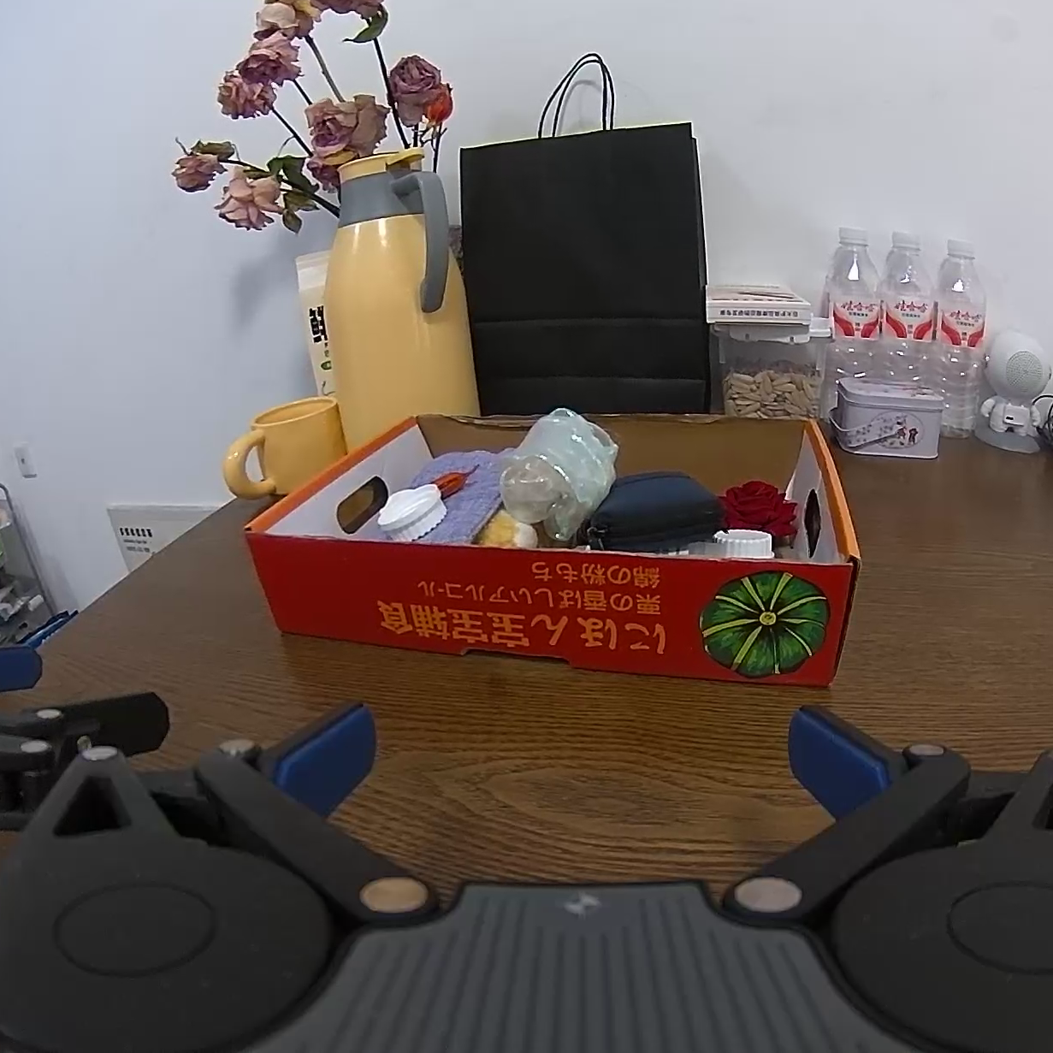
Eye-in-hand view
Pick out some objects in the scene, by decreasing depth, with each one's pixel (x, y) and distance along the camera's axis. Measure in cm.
- clear plastic bottle: [852, 304]; 59.2 cm
- water bottle: [906, 289]; 58.6 cm
- black paper bag: [584, 254]; 58.5 cm
- yellow mug: [295, 441]; 55.9 cm
- water bottle: [960, 293]; 55.8 cm
- yellow thermos jug: [396, 320]; 51.2 cm
- red rose flower: [754, 505]; 40.4 cm
- white plastic cap: [732, 543]; 36.8 cm
- purple cloth: [469, 510]; 35.3 cm
- white plastic cap: [407, 515]; 34.3 cm
- red cardboard box: [322, 564]; 32.1 cm

